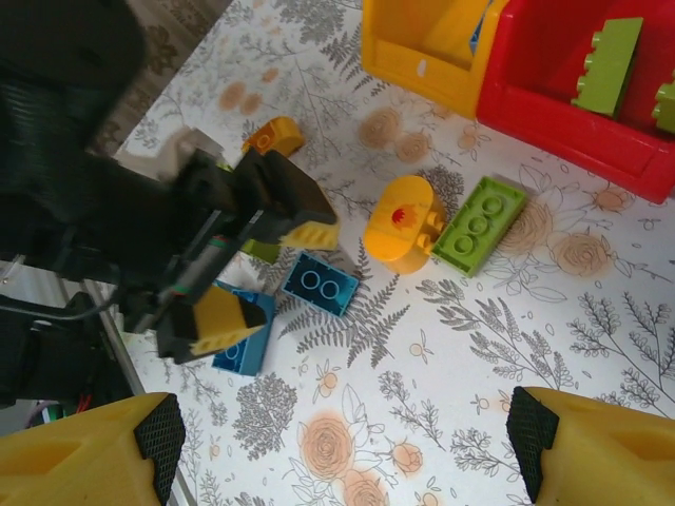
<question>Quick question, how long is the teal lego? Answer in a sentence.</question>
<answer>Tip to tip, the teal lego measures about 2.0 in.</answer>
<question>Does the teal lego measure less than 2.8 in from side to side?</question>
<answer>yes</answer>
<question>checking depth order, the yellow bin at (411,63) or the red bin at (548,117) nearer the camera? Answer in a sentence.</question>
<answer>From the camera's viewpoint, the closer of the yellow bin at (411,63) and the red bin at (548,117) is the red bin.</answer>
